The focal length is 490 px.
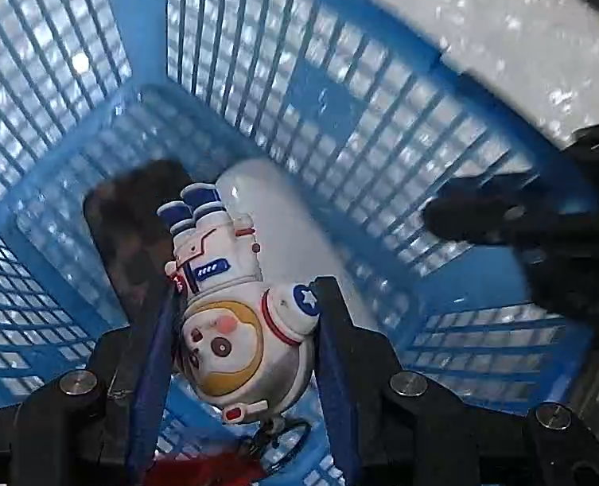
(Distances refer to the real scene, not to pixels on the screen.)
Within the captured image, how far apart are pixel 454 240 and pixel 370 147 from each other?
5.9 cm

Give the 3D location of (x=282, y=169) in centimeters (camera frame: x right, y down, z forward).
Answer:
(-0.9, -4.2, 27.5)

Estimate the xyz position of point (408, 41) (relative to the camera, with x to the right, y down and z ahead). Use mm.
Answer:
(40, -70, 160)

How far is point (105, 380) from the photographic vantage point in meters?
0.081

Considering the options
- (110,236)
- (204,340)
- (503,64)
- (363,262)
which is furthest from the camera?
(503,64)

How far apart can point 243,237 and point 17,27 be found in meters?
0.154

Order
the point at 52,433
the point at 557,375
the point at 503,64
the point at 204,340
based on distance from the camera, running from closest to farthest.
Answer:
the point at 52,433 → the point at 204,340 → the point at 557,375 → the point at 503,64

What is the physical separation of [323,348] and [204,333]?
26mm

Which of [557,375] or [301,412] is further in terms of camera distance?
[301,412]

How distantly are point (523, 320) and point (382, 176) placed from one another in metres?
0.094

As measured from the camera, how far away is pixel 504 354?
0.185 metres

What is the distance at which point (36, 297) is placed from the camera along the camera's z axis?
215mm

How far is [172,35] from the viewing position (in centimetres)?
24.1

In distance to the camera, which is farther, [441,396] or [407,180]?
[407,180]

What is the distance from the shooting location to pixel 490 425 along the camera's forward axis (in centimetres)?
7.8

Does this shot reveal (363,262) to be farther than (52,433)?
Yes

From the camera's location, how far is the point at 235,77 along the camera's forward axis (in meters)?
0.244

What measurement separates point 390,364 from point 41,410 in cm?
6.2

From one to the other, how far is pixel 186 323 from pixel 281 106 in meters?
0.157

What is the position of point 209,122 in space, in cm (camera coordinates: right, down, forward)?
(-5.3, -7.1, 28.1)

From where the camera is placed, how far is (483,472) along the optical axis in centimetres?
7.2

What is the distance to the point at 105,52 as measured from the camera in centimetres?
23.4

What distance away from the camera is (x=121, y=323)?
246 mm
